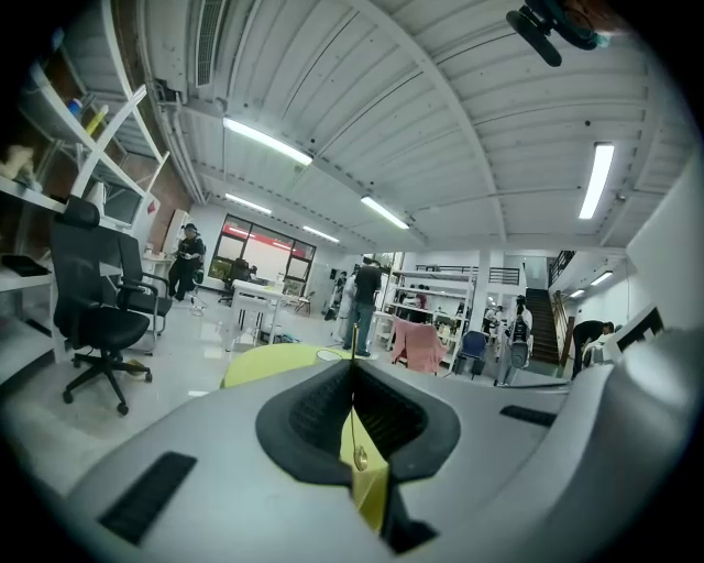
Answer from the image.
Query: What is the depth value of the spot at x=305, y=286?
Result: Somewhere near 556 centimetres.
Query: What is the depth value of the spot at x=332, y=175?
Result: Somewhere near 261 centimetres.
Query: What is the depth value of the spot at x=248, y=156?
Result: Somewhere near 250 centimetres.
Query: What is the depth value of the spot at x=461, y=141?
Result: Somewhere near 151 centimetres.
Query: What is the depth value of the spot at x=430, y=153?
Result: Somewhere near 189 centimetres.
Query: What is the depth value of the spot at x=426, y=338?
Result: Somewhere near 187 centimetres.
